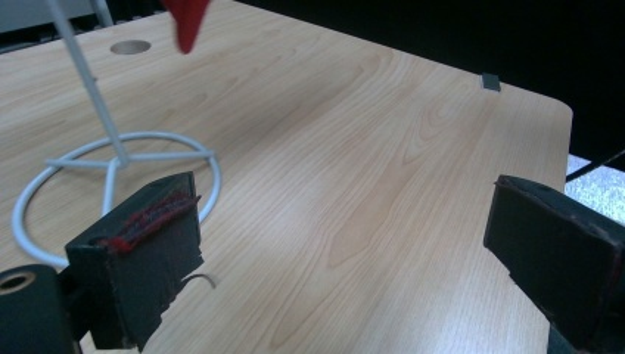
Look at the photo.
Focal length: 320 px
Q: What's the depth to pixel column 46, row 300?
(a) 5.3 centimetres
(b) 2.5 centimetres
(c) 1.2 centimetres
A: a
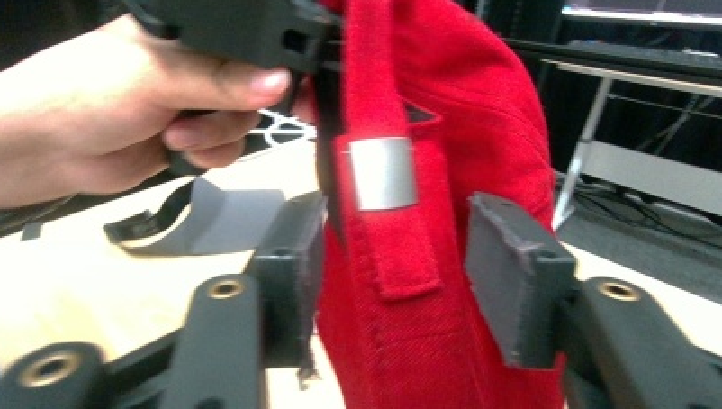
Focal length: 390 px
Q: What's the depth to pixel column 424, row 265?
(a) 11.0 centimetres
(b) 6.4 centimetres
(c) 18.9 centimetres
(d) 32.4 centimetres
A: a
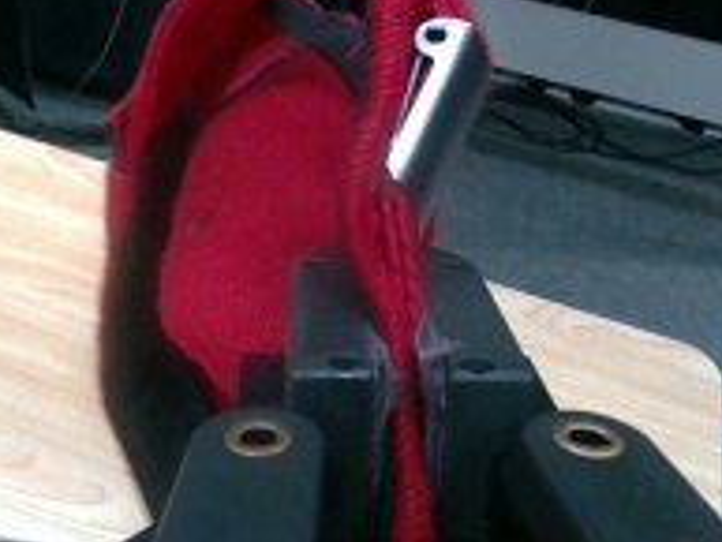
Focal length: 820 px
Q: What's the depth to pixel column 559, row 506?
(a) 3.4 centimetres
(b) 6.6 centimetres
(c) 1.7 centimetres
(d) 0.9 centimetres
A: b
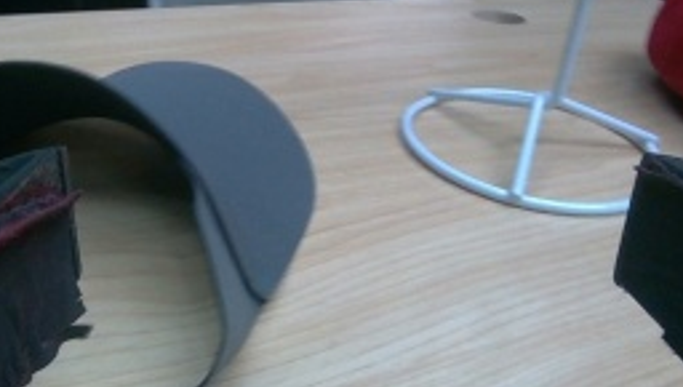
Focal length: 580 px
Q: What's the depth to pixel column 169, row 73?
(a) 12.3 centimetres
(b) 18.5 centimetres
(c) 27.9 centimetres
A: c
